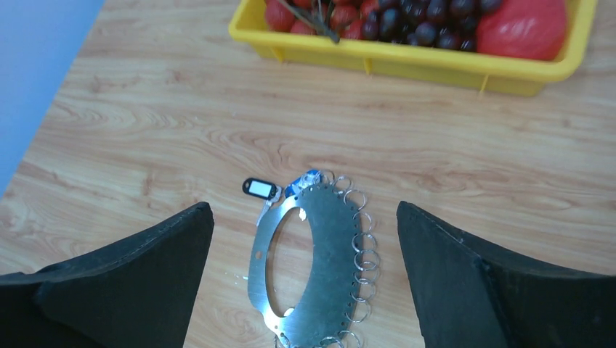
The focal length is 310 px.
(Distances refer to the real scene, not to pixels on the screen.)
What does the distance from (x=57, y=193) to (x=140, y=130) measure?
0.18 m

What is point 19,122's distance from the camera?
59.1 centimetres

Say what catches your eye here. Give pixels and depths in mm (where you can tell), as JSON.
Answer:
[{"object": "blue tag", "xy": [309, 177], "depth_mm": 360}, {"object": "yellow basket", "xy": [407, 67]}]

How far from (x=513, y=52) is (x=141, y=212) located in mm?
470

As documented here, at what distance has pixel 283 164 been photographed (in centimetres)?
38.1

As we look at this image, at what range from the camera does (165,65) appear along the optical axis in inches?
20.30

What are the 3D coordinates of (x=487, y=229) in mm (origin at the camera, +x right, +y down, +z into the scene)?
(170, 53, 288)

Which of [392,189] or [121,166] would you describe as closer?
[392,189]

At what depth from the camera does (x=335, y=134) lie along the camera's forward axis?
1.217ft

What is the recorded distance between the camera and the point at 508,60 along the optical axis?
0.27m

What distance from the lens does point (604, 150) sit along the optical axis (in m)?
0.28

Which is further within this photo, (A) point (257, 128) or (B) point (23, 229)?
(B) point (23, 229)

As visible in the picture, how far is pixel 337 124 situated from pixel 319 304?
0.661 feet

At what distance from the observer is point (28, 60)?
0.59m

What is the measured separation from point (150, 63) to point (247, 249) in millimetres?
381

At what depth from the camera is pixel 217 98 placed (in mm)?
453

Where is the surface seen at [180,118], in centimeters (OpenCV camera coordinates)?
(-18.6, -8.1, 46.5)

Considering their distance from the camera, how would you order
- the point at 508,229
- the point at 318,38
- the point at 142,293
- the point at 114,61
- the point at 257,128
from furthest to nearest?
the point at 114,61, the point at 257,128, the point at 318,38, the point at 508,229, the point at 142,293
